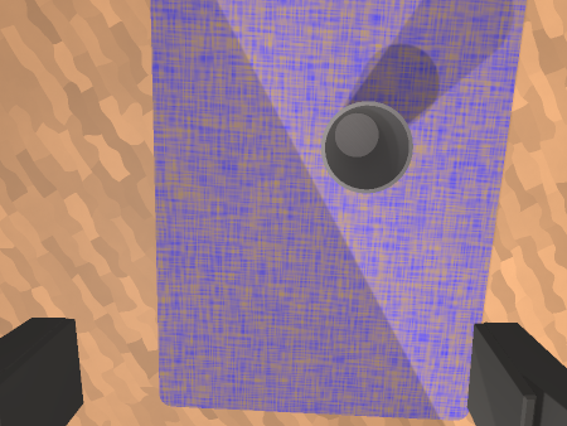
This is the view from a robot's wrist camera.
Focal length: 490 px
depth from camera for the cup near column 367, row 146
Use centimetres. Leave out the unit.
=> 46.2
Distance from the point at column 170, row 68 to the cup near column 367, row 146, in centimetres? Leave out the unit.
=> 19.8
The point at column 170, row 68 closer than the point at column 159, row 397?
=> yep
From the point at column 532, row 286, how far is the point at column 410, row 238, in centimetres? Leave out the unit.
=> 13.9
